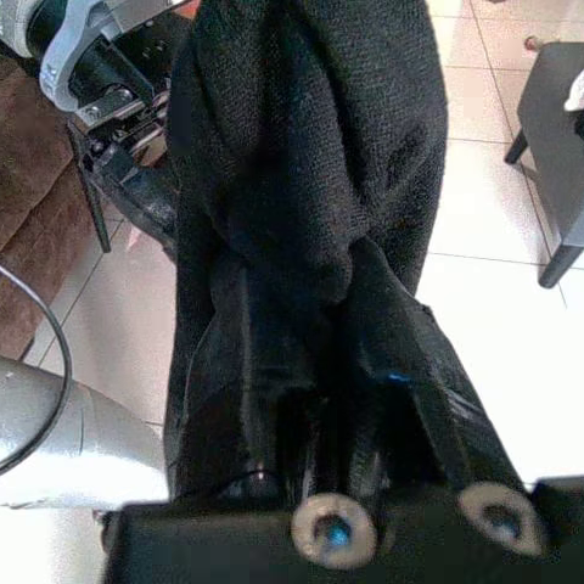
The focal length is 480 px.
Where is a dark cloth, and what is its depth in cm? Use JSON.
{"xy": [308, 114], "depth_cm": 6.1}
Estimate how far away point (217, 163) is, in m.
0.069
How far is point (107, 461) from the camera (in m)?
0.329
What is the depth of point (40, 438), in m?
0.280
